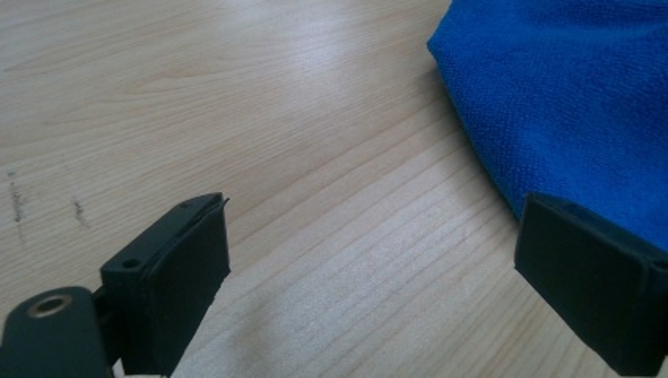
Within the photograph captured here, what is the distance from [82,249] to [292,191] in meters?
0.09

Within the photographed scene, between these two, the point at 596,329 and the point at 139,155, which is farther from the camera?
the point at 139,155

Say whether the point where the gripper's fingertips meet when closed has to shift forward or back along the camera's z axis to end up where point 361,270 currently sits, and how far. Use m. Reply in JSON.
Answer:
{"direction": "forward", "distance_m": 0.020}

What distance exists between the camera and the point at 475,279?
0.436 ft

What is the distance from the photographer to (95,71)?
0.631ft

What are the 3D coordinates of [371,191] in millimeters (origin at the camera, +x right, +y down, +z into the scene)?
(16, 1, 154)

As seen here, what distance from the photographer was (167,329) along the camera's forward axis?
2.59 inches

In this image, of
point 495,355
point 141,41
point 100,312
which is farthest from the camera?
point 141,41

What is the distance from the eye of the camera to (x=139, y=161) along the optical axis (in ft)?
0.52

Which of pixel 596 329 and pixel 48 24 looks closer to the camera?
pixel 596 329

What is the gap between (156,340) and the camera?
63 mm

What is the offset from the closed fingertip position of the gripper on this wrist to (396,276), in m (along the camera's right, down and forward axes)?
(0.014, 0.026, 0.019)

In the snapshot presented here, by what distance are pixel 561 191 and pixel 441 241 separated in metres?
0.05

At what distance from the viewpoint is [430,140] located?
172 millimetres

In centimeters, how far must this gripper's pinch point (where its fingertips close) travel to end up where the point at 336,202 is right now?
3.7

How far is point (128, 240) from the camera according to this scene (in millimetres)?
137

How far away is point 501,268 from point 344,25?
0.18 m

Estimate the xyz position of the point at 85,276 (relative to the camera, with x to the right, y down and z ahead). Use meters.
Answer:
(-0.094, 0.033, 0.128)

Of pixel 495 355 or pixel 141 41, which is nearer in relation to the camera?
pixel 495 355

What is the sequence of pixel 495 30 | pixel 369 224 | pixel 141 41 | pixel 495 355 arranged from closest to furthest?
pixel 495 355 → pixel 369 224 → pixel 495 30 → pixel 141 41

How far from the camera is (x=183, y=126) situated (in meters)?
0.17

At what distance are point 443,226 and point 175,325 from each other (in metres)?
0.11

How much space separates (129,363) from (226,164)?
0.11 m

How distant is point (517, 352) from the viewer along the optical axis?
0.12 metres

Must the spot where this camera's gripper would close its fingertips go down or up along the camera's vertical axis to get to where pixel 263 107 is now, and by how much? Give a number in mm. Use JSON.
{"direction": "up", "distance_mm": 50}

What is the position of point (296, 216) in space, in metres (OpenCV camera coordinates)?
(-0.016, 0.012, 0.146)

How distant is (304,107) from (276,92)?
2.0 centimetres
